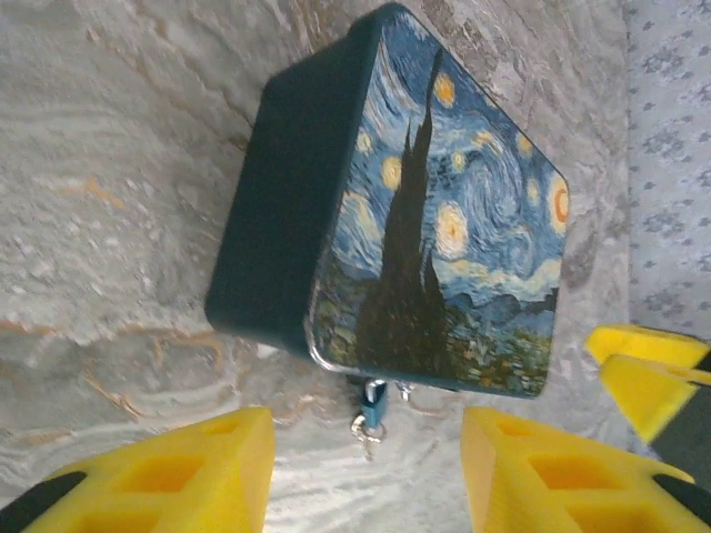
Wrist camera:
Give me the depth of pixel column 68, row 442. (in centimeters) around 14.8 centimeters
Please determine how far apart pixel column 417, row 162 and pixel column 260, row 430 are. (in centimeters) around 11.0 centimeters
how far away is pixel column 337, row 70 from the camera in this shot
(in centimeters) around 14.9 centimeters
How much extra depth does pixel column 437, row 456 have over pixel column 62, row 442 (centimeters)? around 15.0 centimeters
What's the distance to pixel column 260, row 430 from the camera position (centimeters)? around 8.3 centimeters
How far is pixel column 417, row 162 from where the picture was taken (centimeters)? around 15.9 centimeters
